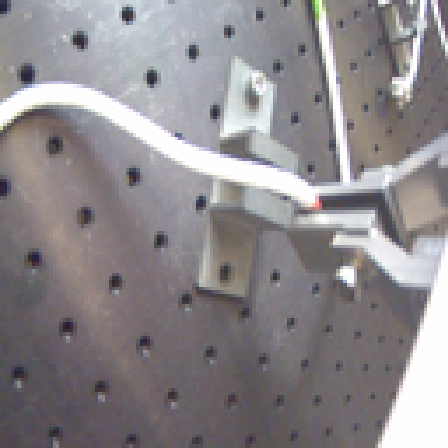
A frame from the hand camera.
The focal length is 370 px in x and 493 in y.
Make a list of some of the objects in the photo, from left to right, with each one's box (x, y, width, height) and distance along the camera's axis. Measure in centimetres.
- gray plastic bracket: [200, 60, 98, 238], 17.7 cm
- metal screw: [248, 70, 18, 28], 18.7 cm
- metal screw: [388, 77, 25, 31], 26.8 cm

